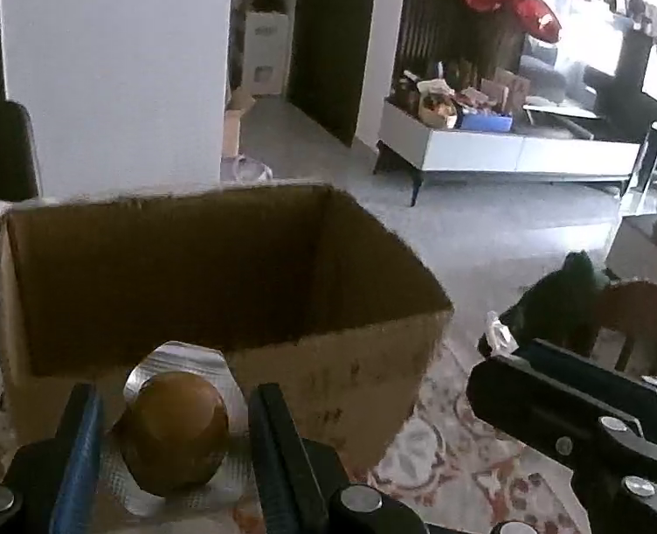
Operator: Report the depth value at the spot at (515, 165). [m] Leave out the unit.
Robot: 2.63
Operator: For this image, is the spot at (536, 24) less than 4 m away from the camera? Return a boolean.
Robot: True
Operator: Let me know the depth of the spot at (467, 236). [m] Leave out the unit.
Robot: 2.35
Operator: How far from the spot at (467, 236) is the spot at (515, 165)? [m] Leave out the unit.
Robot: 0.58
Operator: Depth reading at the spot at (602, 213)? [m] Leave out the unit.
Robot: 3.03
